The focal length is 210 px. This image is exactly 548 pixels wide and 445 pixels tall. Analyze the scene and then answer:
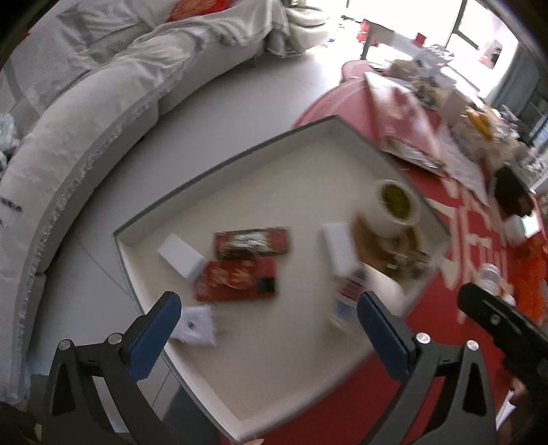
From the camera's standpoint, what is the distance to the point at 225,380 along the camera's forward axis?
0.471ft

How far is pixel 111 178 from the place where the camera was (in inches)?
29.20

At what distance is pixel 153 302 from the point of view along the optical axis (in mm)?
162

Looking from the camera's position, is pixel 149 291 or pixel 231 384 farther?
pixel 149 291

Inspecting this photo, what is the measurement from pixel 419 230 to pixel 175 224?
271 mm

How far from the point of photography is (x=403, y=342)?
61 millimetres

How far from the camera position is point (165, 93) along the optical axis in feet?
1.940

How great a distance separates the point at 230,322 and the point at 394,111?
15.82 inches

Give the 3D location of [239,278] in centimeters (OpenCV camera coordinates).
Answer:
(-2.3, 3.5, 16.6)

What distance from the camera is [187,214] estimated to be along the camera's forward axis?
0.202 m

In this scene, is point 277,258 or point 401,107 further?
point 401,107

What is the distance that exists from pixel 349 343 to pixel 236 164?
0.199 metres

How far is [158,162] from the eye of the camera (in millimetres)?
785

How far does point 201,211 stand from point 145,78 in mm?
658

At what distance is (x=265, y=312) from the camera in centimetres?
16.7

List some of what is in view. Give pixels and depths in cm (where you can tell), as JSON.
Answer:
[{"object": "brown round plate", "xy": [377, 253], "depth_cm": 18.4}, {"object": "blurred white carton", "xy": [340, 249], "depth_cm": 18.0}, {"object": "grey sofa", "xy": [86, 120]}, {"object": "shallow white tray", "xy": [206, 175], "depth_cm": 18.6}, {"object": "round red table", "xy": [428, 308], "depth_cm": 17.2}, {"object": "small white box", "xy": [180, 255], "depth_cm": 17.3}]

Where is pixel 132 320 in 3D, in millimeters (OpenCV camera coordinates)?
(-445, 284, 540)

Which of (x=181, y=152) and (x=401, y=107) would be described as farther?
(x=181, y=152)
